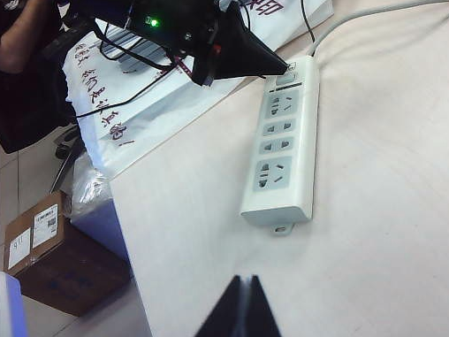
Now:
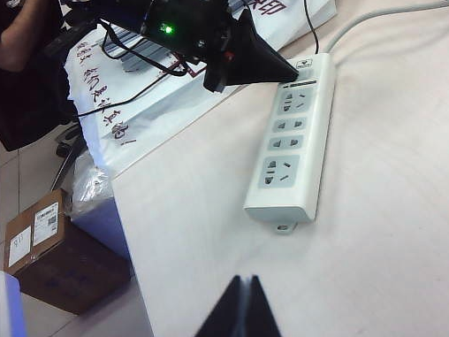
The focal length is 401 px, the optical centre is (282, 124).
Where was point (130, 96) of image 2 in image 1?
[128, 97]
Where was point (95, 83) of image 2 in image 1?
[93, 84]
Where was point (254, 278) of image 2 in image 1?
[254, 277]
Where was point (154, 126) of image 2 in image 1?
[152, 127]
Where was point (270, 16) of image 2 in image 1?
[267, 16]
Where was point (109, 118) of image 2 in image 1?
[107, 119]
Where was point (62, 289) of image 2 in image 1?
[62, 291]
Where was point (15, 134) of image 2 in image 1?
[14, 135]
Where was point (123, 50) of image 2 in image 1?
[120, 51]
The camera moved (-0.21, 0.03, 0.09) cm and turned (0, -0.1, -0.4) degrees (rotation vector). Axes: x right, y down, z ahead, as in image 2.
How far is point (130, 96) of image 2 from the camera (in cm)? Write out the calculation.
Match in image 1: (128, 97)
Lens distortion: small
With the camera's turn undone = (128, 97) rotated by (0, 0.1, 0.4) degrees = (129, 96)
Disparity in x = 129 − 130 = -1 px, too small to triangulate
Estimated depth ≈ 55.3 cm
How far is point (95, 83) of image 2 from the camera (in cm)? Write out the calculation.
Match in image 1: (93, 84)
Lens distortion: small
With the camera's turn undone = (93, 84) rotated by (0, 0.1, 0.4) degrees = (94, 83)
Disparity in x = 94 − 95 = -1 px, too small to triangulate
Estimated depth ≈ 60.1 cm
